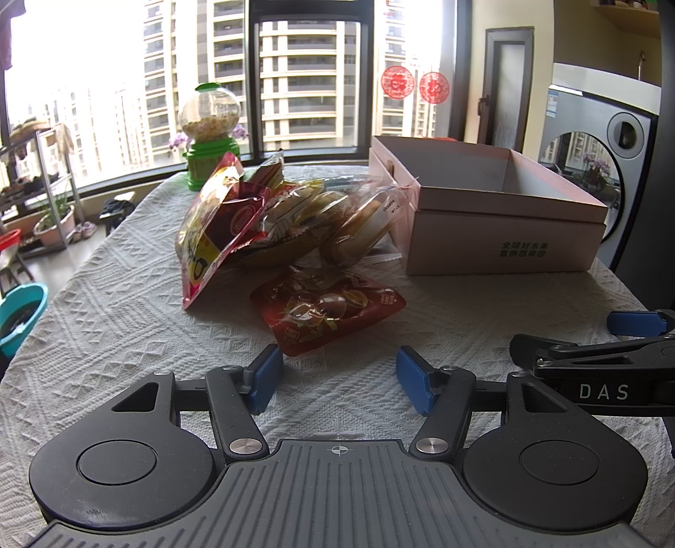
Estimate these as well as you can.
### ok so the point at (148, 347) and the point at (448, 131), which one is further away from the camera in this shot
The point at (448, 131) sits farther back.

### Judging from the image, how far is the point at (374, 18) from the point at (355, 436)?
roughly 2.11m

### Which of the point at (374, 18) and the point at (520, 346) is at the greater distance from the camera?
The point at (374, 18) is further.

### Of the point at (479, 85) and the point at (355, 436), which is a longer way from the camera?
The point at (479, 85), by depth.

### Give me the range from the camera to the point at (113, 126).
About 1.50m.

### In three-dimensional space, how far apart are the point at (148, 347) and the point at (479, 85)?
Looks like 2.15m.

